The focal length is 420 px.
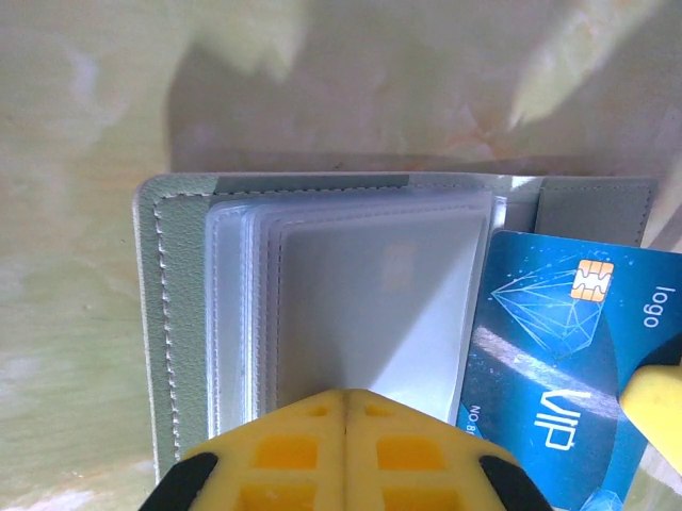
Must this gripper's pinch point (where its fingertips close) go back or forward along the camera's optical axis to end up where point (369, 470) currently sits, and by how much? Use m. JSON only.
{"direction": "back", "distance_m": 0.035}

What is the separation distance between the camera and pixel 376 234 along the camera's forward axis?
0.275 feet

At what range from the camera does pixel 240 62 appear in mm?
75

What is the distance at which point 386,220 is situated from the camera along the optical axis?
8.4 centimetres

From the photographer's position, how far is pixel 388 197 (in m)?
0.09

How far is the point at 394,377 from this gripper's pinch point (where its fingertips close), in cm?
1.2

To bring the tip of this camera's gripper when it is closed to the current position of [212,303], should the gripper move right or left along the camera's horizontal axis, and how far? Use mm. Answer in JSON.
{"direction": "left", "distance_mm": 24}

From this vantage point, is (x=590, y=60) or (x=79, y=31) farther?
(x=590, y=60)

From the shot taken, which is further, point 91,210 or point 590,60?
point 590,60

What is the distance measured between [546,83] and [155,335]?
11.4cm

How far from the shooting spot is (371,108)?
0.296ft

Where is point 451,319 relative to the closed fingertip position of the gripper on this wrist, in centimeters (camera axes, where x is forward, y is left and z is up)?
(0.8, -2.6, 1.4)

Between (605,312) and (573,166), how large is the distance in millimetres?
50

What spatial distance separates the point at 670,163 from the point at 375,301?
0.14 m

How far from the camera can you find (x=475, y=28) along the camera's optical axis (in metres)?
0.10

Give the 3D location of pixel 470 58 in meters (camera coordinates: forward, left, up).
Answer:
(0.098, -0.031, 0.047)

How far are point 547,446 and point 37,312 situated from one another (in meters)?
0.12

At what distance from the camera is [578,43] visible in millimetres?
113

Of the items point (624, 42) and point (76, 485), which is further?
point (624, 42)

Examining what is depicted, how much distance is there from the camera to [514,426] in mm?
113

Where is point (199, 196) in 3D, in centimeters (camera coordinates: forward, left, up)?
(7.1, 2.4, 1.0)

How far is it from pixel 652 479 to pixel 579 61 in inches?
10.50

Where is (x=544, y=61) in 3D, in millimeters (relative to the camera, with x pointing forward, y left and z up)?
(109, -54, 51)

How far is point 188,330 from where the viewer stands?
0.08 meters

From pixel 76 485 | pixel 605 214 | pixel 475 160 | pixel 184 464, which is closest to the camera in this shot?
pixel 184 464

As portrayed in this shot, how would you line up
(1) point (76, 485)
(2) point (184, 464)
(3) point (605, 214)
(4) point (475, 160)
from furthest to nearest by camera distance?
(3) point (605, 214)
(4) point (475, 160)
(1) point (76, 485)
(2) point (184, 464)

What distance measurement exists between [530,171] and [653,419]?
69mm
